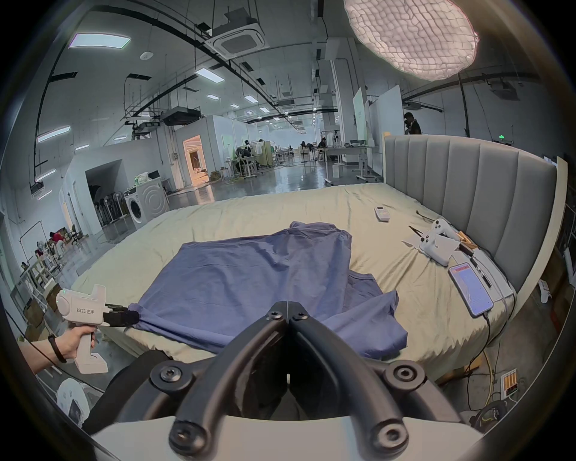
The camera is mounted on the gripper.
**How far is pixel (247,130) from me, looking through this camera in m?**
6.9 metres.

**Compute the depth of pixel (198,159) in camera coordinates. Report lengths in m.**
6.8 metres.

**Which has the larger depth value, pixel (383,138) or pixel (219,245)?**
Pixel (383,138).

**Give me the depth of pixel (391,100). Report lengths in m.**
2.0 metres.

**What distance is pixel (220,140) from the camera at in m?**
6.4 metres.

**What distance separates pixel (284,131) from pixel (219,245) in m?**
7.6 metres.

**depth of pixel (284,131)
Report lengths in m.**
6.8 metres.

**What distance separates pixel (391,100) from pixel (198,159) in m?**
7.7 metres.

